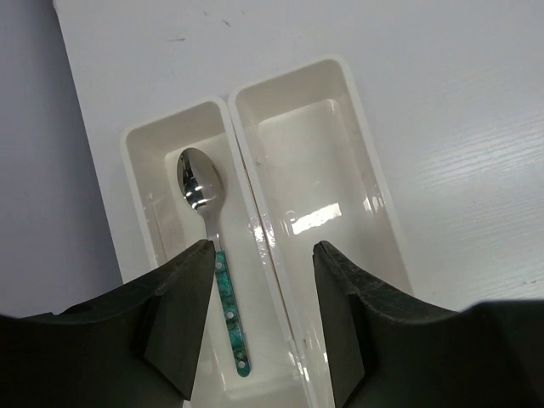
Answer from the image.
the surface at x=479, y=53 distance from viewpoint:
28.8 centimetres
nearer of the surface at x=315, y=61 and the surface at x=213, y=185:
The surface at x=315, y=61
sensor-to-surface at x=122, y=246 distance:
33.7 centimetres
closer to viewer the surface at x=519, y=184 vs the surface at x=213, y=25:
The surface at x=519, y=184
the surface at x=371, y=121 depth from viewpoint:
30.2 centimetres
